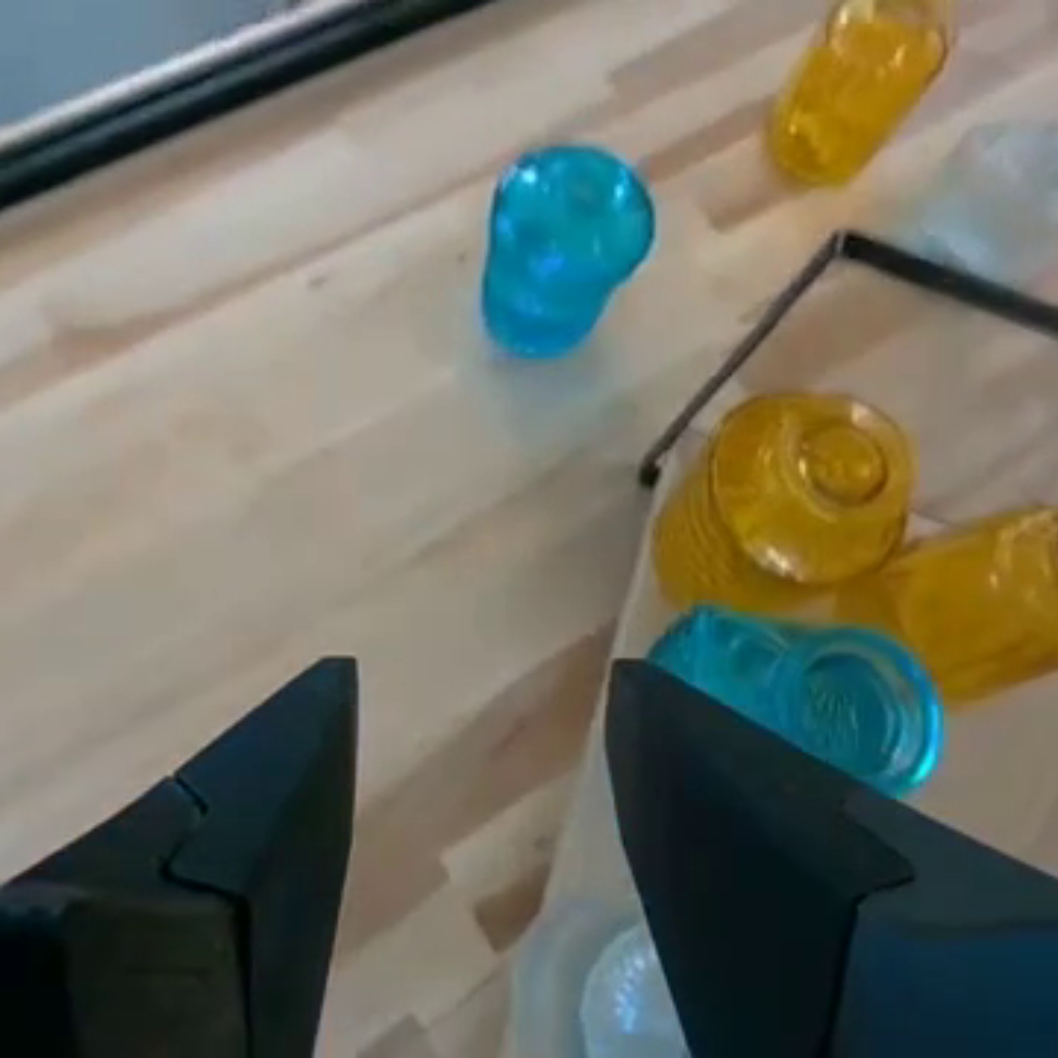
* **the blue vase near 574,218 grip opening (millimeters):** 61
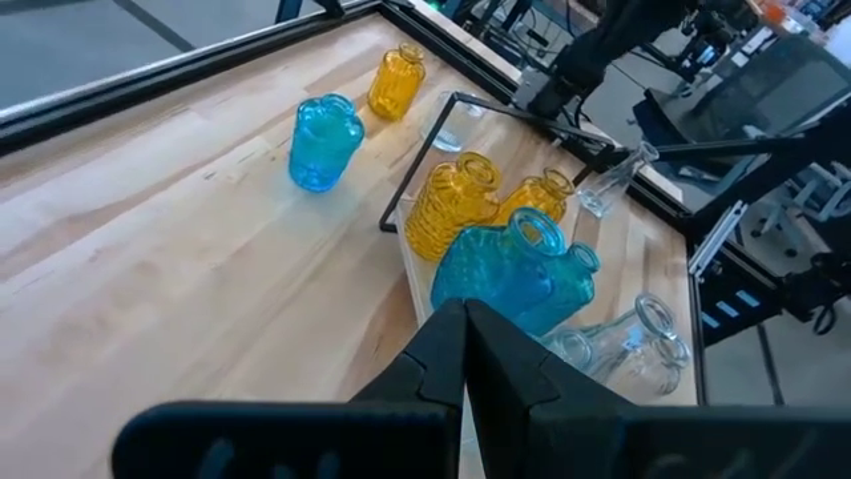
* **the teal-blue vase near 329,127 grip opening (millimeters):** 65
